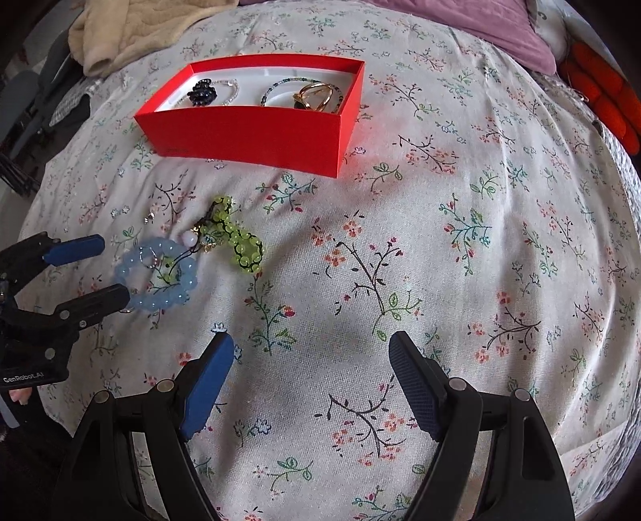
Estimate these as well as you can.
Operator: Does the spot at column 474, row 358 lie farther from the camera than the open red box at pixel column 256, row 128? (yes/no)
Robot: no
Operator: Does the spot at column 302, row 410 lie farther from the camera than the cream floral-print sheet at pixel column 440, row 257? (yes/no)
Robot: no
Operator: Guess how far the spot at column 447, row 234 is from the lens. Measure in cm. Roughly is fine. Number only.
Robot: 15
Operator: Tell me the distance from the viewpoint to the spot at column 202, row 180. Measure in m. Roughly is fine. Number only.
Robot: 0.17
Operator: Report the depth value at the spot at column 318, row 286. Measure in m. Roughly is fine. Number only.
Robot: 0.14
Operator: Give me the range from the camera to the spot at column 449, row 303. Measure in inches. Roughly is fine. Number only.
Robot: 5
